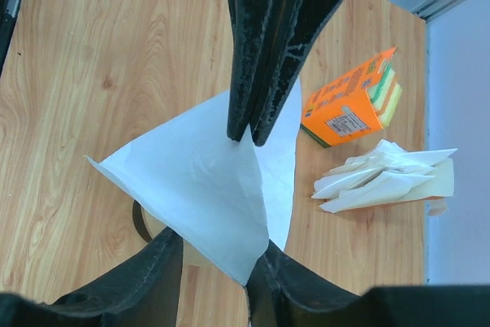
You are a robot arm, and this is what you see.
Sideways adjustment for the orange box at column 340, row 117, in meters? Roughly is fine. 0.18 m to the right.
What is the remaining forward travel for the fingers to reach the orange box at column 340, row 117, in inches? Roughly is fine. The orange box at column 340, row 117: 12 in.
